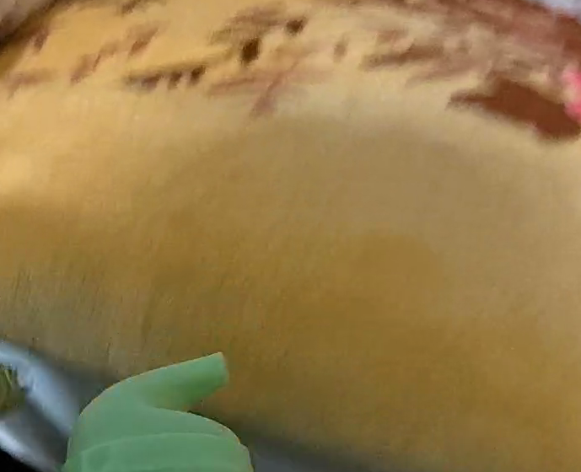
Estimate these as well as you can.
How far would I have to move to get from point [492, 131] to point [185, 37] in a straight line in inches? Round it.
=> 10
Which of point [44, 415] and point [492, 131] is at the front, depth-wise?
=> point [492, 131]
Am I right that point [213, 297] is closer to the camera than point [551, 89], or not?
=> yes
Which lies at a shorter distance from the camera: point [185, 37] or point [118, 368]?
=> point [118, 368]
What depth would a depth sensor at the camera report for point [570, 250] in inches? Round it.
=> 7
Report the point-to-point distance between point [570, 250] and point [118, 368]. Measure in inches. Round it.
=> 8
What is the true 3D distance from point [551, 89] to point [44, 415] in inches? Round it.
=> 20
